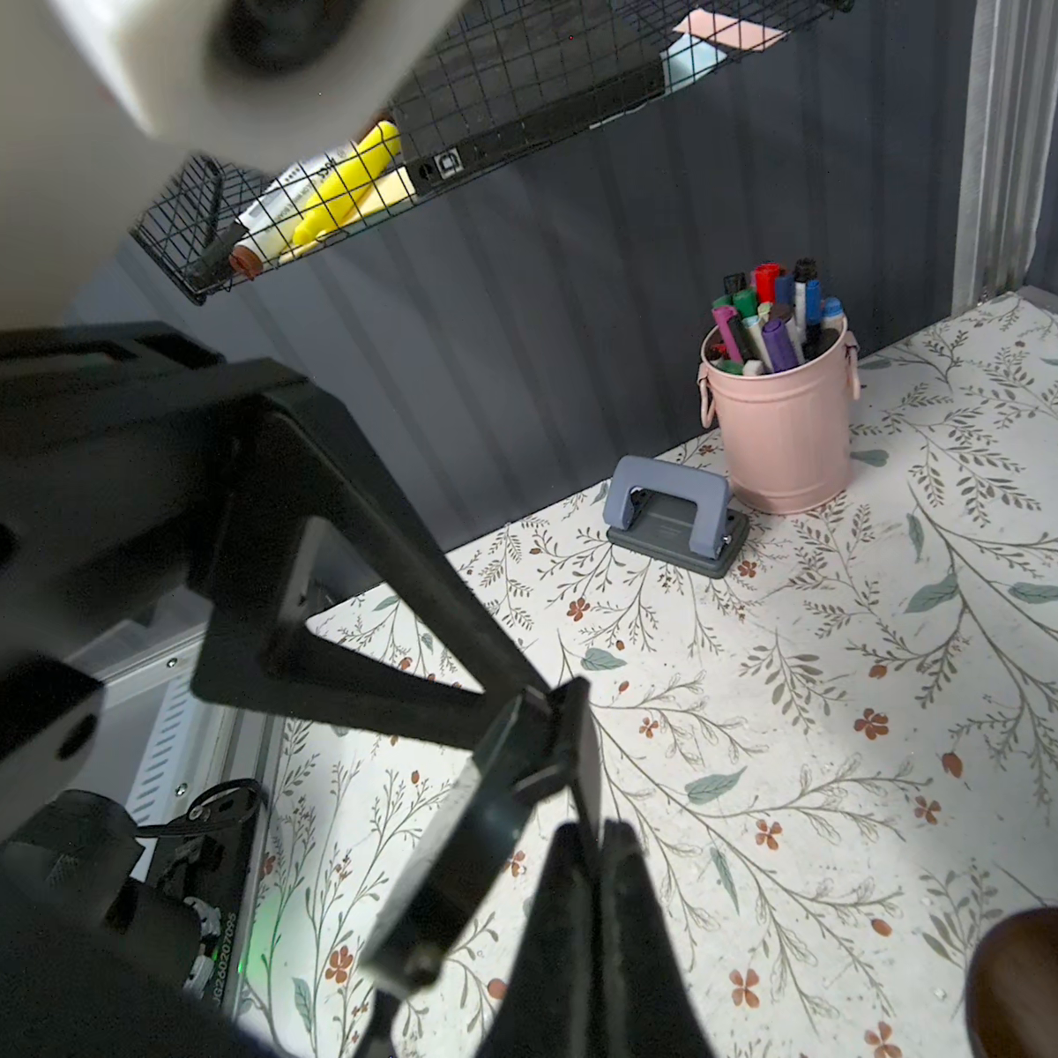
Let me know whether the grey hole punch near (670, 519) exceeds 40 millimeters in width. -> Yes.
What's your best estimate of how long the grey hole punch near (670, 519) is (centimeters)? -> I make the grey hole punch near (670, 519) about 11.0 centimeters.
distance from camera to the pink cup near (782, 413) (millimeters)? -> 387 millimeters.
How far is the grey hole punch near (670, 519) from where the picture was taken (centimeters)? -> Its depth is about 45.4 centimeters.
